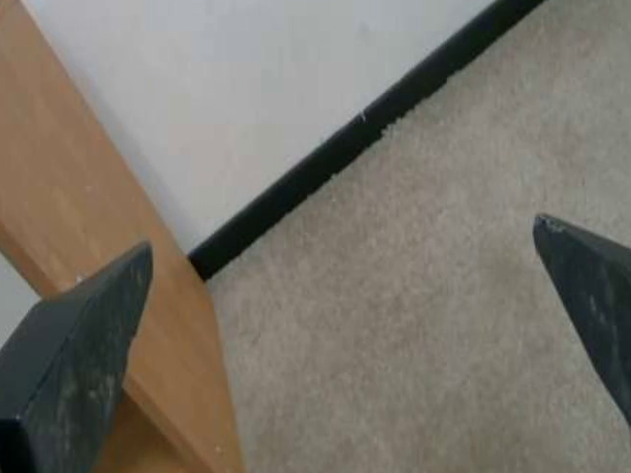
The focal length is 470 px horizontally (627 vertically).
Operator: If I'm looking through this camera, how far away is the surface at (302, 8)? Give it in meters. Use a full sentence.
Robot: The distance between the lens and the surface at (302, 8) is 0.746 m.
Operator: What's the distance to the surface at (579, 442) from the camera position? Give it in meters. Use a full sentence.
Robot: The distance from the camera to the surface at (579, 442) is 0.470 m.
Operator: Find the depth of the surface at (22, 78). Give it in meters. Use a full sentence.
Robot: Looking through the camera, the surface at (22, 78) is about 0.474 m away.
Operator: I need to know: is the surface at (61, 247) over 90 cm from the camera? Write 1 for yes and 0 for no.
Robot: 0
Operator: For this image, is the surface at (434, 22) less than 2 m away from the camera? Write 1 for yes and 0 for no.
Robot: 1
